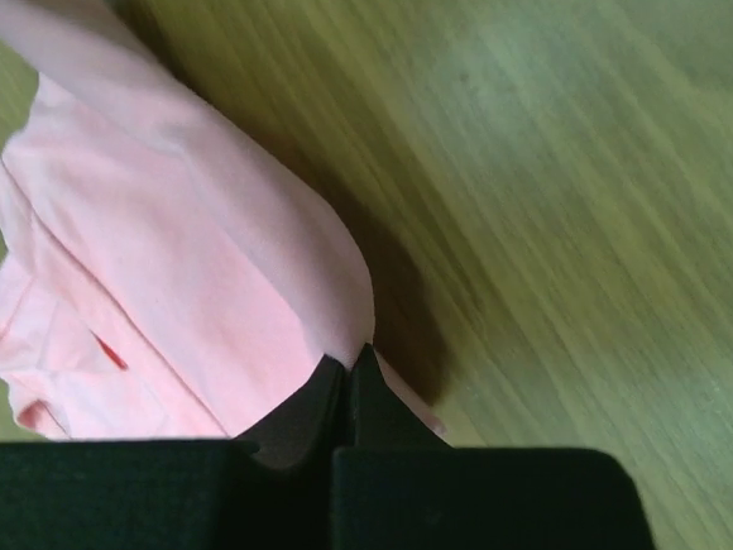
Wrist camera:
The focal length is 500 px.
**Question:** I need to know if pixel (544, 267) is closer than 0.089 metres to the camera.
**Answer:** Nope

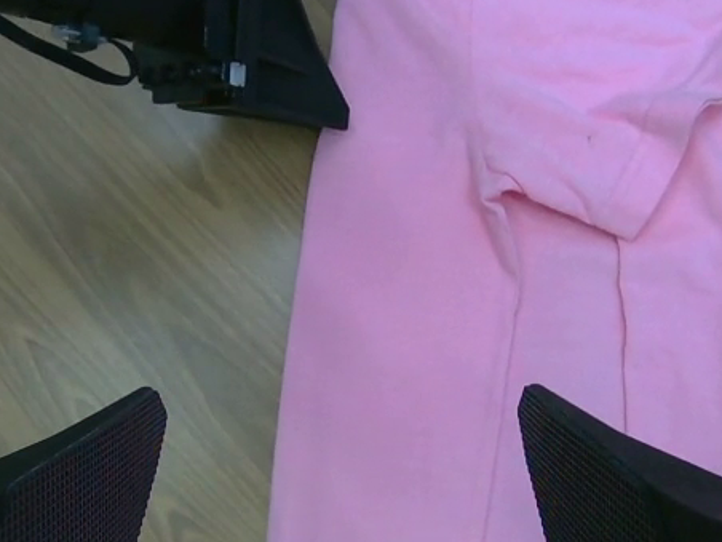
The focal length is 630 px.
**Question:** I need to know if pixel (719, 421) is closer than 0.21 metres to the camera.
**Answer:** Nope

